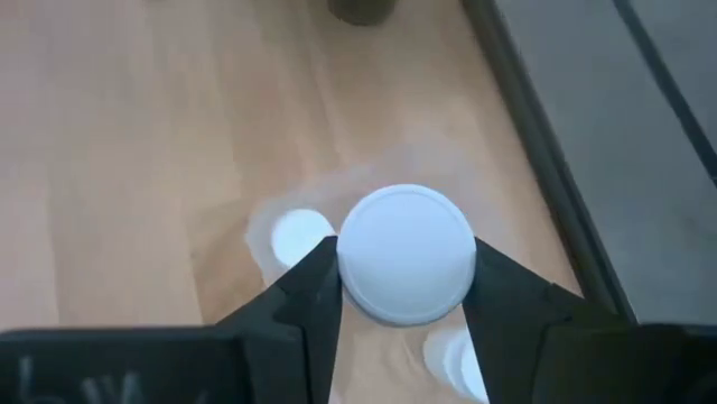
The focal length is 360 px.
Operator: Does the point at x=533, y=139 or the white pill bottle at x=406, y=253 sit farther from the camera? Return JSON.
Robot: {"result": "point at x=533, y=139"}
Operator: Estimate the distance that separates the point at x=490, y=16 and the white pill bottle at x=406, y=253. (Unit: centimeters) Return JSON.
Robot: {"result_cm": 31.7}
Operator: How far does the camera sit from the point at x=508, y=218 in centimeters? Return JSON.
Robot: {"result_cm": 30.6}
